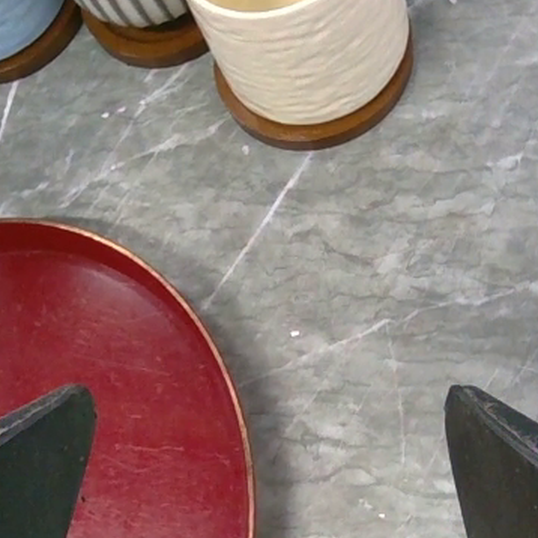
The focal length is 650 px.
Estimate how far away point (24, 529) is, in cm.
11.3
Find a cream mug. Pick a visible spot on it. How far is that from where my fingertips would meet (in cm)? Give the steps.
Where the fingertips would meet: pixel (267, 399), depth ≈ 14.9 cm
Cream mug: pixel (301, 18), depth ≈ 26.6 cm
Forward = object depth − fingertip depth = 26.6 − 14.9 = 11.7 cm
Right of the fingertips ≈ 0.9 cm
Down from the fingertips ≈ -14.1 cm
Straight-line distance = √(forward² + right² + down²) = √(11.7² + 0.9² + (-14.1)²) = 18.3 cm
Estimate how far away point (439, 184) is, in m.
0.329
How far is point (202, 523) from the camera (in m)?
0.312
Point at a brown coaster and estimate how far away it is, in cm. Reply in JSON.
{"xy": [331, 132], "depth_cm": 33.7}
